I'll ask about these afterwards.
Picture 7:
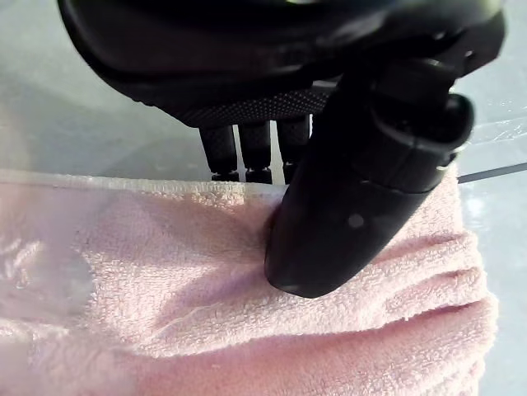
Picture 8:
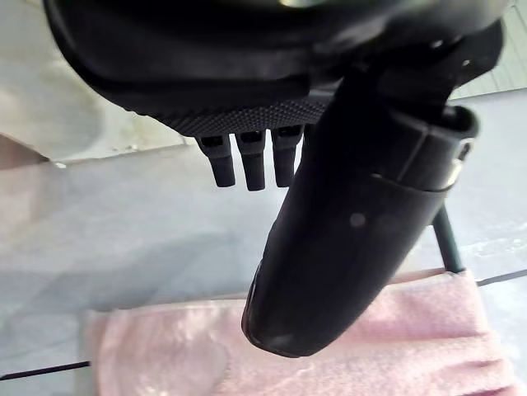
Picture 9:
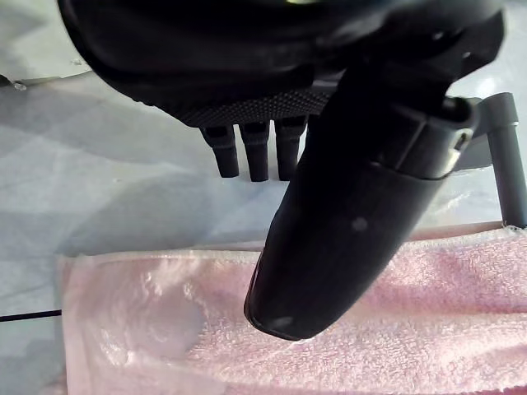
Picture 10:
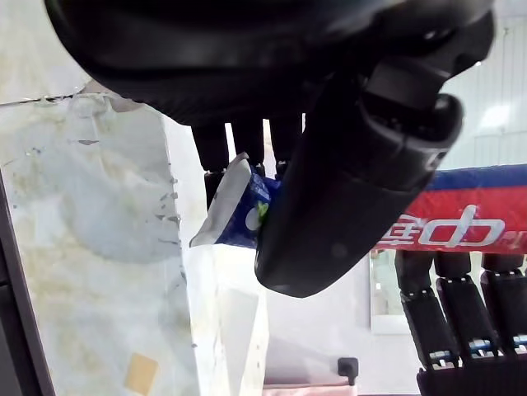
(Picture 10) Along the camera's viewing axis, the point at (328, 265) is 7 centimeters out.
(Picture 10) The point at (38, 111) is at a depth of 17 centimeters.
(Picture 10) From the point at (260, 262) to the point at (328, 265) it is 2 centimeters.
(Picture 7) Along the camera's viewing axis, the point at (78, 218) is 11 centimeters out.
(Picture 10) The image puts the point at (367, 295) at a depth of 66 centimeters.
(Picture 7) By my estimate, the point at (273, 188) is 10 centimeters from the camera.
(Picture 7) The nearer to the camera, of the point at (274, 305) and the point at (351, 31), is the point at (351, 31).
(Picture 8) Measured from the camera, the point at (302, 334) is 7 centimeters away.
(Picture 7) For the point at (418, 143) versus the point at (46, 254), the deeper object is the point at (46, 254).
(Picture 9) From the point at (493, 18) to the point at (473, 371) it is 16 centimeters.
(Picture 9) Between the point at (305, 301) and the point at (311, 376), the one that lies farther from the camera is the point at (311, 376).
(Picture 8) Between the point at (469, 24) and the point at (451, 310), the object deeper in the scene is the point at (451, 310).
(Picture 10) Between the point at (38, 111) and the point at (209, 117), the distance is 17 centimeters.
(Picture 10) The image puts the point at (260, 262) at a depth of 8 centimeters.
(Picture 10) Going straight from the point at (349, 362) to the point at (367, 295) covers 20 centimeters.
